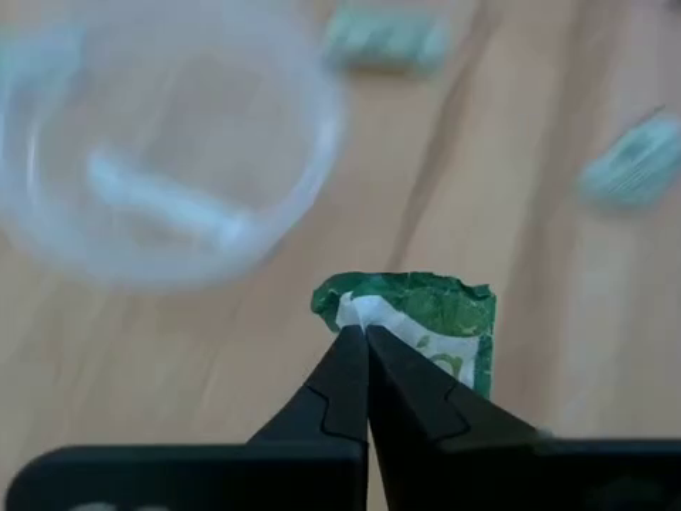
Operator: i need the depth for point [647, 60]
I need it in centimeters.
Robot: I'd say 24.3 centimeters.
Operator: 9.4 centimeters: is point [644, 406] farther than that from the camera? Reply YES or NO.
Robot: YES.
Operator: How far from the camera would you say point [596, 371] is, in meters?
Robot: Depth: 0.182 meters.
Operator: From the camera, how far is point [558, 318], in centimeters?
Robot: Its depth is about 18.8 centimeters.
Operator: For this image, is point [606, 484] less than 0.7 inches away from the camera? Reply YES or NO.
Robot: NO.
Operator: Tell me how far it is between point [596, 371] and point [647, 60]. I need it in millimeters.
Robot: ~168 millimeters
